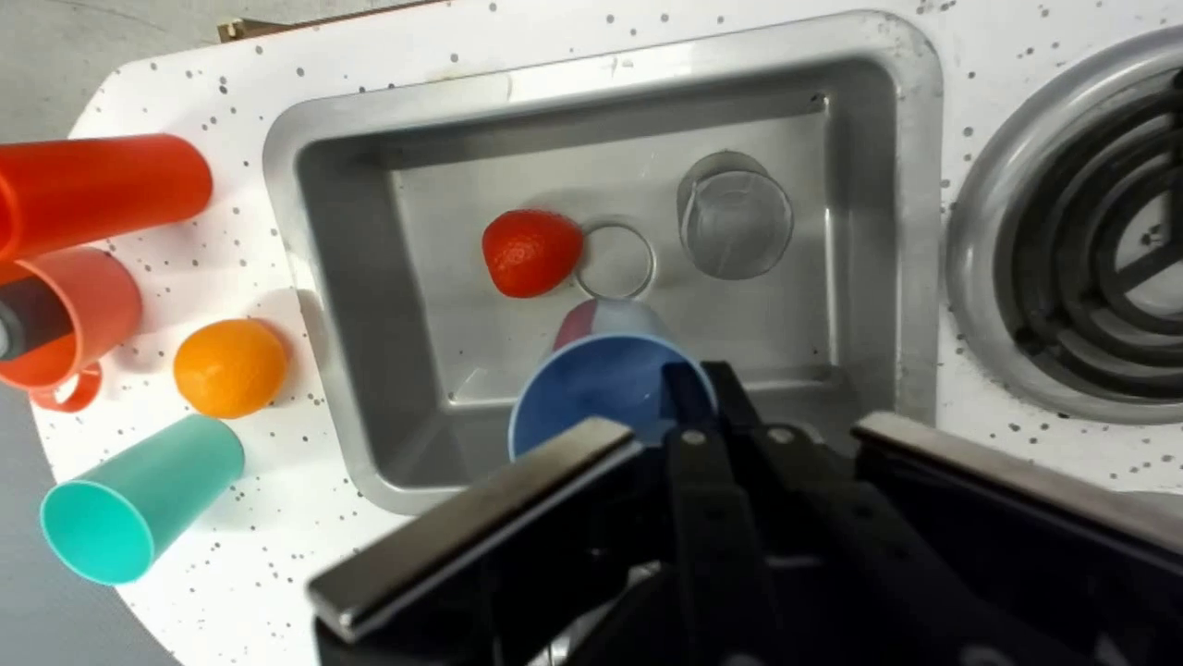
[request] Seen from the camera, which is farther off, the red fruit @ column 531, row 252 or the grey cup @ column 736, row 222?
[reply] the red fruit
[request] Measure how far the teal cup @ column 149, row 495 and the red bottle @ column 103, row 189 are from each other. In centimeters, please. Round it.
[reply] approx. 12cm
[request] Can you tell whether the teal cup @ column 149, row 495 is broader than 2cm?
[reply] yes
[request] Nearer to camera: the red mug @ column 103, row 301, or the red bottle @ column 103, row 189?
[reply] the red bottle
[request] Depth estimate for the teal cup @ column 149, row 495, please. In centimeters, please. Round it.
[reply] approx. 27cm
